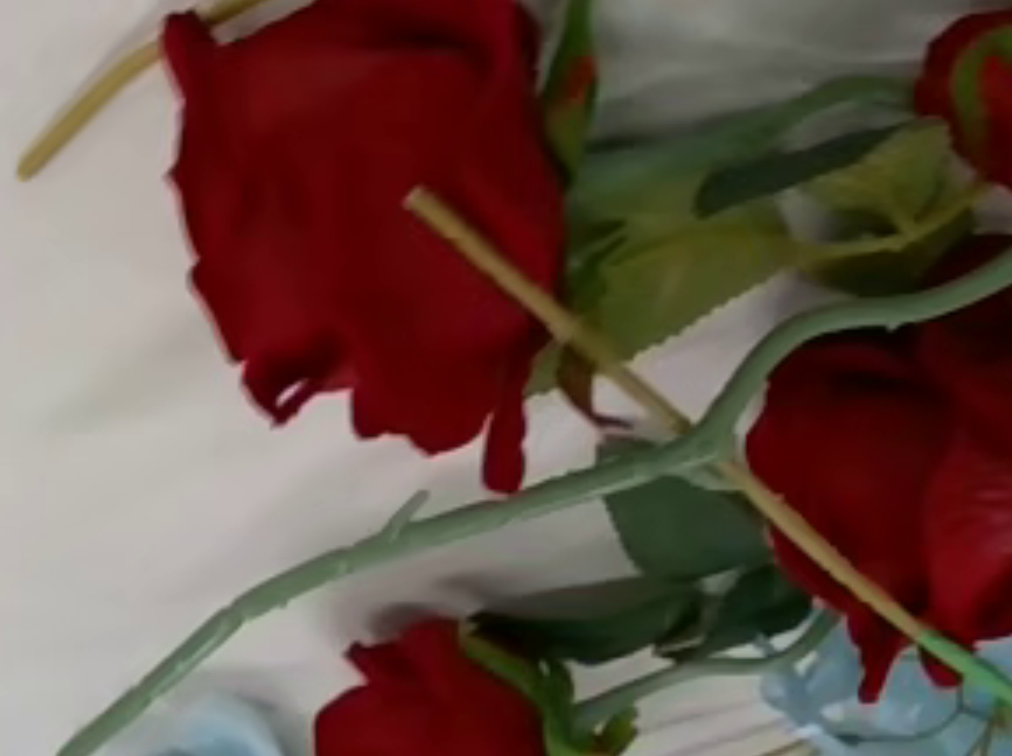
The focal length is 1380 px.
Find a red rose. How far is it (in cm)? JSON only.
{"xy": [292, 173], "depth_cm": 20.2}
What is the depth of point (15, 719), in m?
0.42
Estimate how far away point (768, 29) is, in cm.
24.0
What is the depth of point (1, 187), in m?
0.26
